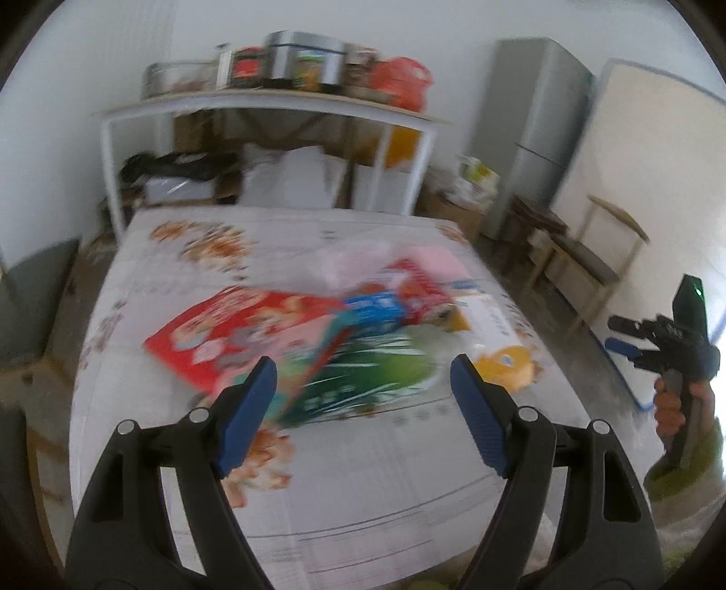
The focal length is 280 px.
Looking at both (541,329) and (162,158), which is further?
(541,329)

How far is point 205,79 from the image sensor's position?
732 millimetres

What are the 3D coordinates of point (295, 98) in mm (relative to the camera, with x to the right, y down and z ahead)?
(-188, -512, 608)

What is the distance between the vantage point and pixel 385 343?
0.231 m

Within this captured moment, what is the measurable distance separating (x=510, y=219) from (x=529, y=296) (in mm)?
513

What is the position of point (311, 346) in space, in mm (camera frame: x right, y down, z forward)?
(-36, 39, 185)

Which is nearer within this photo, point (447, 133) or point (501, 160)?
point (501, 160)

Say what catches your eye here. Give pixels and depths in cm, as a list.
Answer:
- trash packets (318,345): 18.7 cm
- table (363,499): 17.5 cm

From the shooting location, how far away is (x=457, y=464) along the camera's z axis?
211mm

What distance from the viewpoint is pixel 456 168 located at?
209.9cm

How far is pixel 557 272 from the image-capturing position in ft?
4.706

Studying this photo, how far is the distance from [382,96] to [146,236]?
0.700 metres

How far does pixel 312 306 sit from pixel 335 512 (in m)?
0.174

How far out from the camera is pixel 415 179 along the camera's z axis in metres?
0.850

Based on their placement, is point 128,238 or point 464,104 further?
point 464,104

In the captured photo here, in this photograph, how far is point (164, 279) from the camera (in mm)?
316

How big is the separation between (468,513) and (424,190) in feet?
5.669

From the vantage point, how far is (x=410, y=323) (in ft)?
0.990
